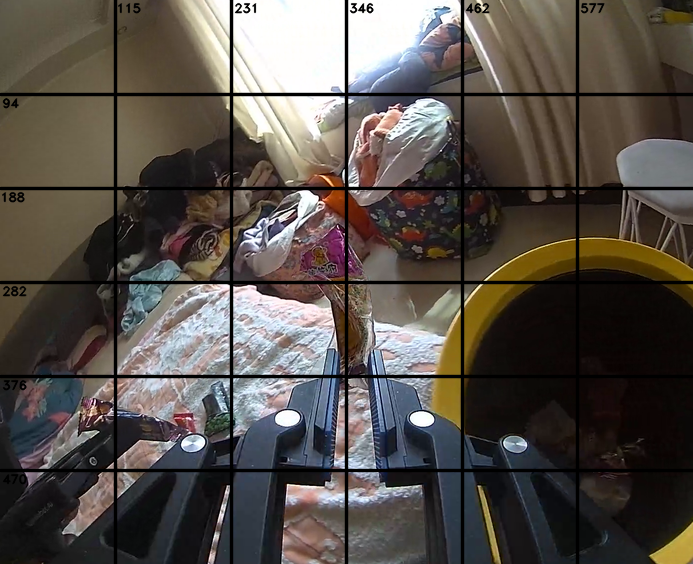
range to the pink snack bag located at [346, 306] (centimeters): 13.9
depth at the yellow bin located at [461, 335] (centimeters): 18.9
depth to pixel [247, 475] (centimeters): 5.6
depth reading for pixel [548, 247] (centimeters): 21.7
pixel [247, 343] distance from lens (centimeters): 42.6
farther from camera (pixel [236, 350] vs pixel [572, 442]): pixel [236, 350]
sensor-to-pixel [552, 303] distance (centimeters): 22.0
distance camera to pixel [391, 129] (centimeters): 96.5
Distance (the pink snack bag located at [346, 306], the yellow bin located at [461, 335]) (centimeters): 9.4
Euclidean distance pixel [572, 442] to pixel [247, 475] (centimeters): 35.2
